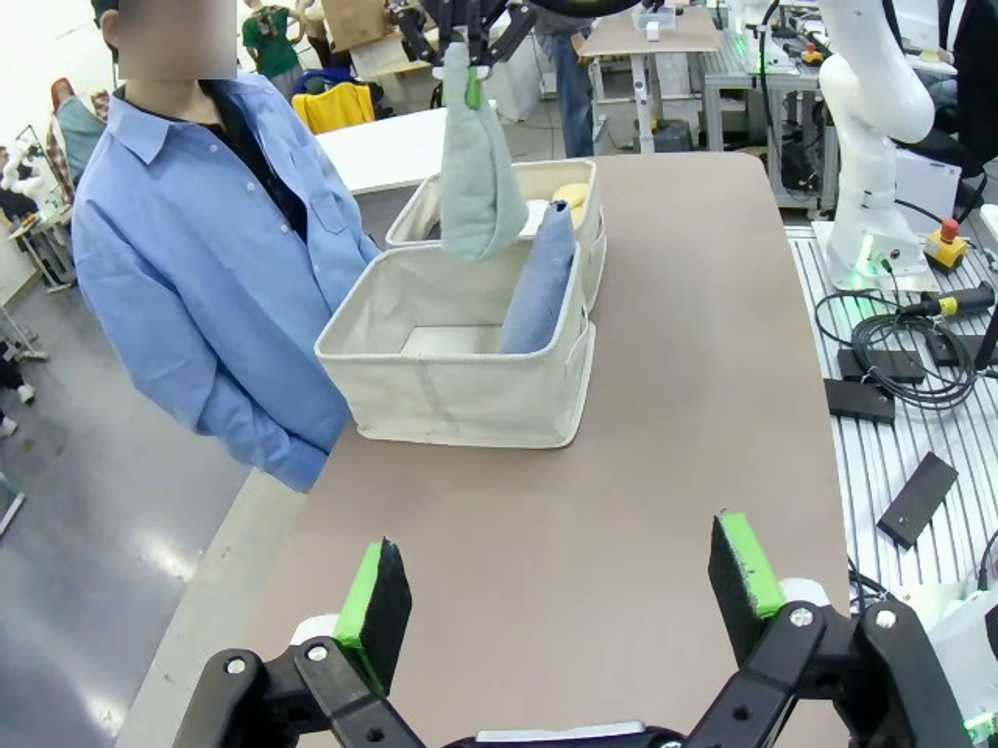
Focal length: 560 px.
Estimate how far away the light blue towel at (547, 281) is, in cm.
65.7
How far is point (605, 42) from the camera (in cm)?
215.4
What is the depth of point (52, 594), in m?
1.742
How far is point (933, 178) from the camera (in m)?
1.721
